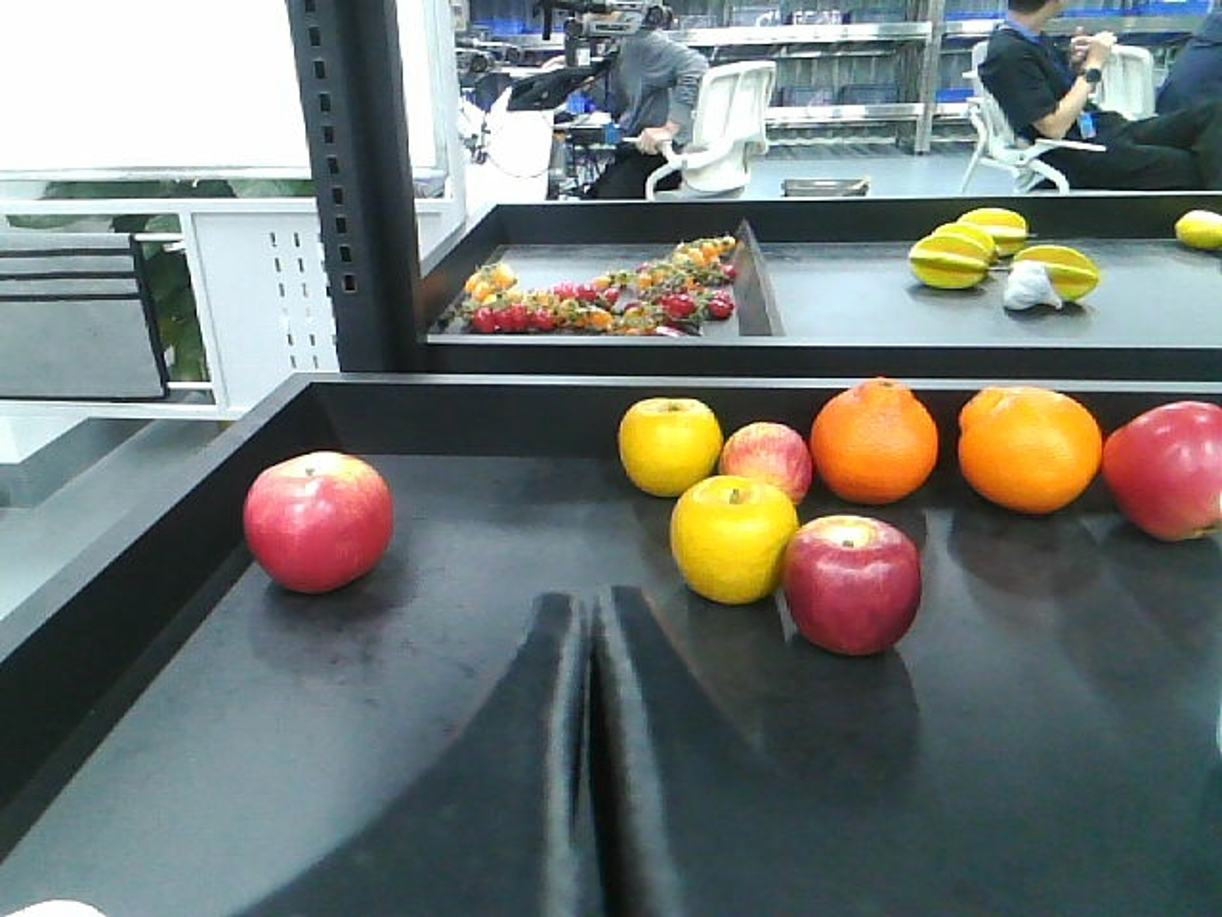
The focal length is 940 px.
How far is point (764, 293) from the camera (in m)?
1.109
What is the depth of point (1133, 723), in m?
0.513
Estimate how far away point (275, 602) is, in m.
0.638
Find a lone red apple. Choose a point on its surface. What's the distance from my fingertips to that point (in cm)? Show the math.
Where the fingertips would meet: at (592, 651), depth ≈ 12.0 cm
Lone red apple: at (319, 522), depth ≈ 60.5 cm
Ahead = object depth - fingertip depth = 60.5 - 12.0 = 48.5 cm
Right of the fingertips ≈ -17.3 cm
Down from the fingertips ≈ 3.8 cm
Distance = √(ahead² + right² + down²) = √(48.5² + (-17.3)² + 3.8²) = 51.6 cm
